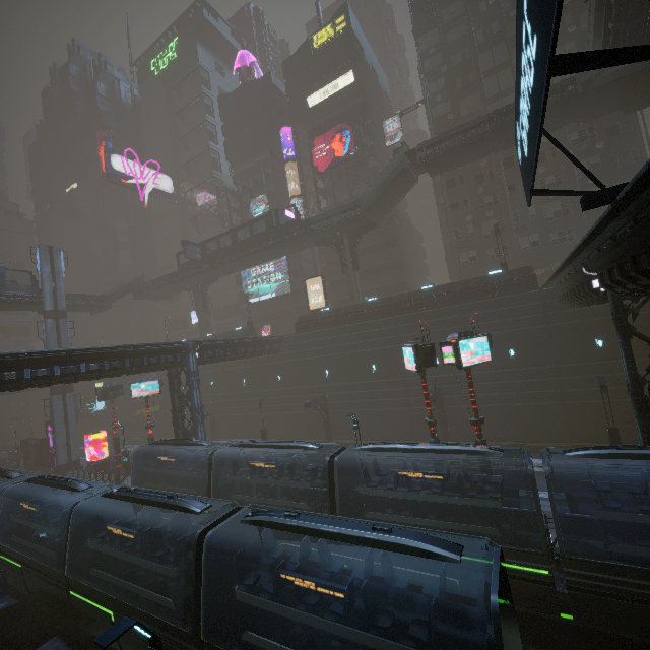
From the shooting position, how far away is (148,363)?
24469mm

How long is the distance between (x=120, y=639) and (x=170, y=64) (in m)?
95.2

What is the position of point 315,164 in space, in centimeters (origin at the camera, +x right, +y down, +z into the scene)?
(-137, -2294, 4631)

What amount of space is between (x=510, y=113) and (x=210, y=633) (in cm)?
3697

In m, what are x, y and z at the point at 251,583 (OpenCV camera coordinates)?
(-2.07, 7.26, 9.13)

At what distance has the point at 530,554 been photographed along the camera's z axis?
11016 mm

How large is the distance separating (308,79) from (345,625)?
2363 inches

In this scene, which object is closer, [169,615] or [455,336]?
[169,615]

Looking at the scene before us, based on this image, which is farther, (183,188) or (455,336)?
(183,188)

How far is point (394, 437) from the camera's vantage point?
31.8 m

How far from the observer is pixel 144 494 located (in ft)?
42.1

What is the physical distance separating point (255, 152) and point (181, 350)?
1680 inches

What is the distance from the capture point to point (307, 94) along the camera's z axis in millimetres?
48750

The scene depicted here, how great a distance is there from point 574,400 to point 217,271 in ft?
142

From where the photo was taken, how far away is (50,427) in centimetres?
3959

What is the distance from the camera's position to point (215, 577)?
9.83 metres

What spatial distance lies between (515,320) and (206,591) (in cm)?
2668

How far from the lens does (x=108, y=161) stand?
196 feet

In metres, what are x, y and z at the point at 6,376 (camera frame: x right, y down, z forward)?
(-16.88, 2.72, 17.23)

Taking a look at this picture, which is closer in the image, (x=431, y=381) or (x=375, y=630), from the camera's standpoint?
(x=375, y=630)

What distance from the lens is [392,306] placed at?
31984 millimetres

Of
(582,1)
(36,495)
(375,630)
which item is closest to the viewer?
(375,630)

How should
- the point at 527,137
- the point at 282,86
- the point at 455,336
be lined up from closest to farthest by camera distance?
the point at 527,137
the point at 455,336
the point at 282,86
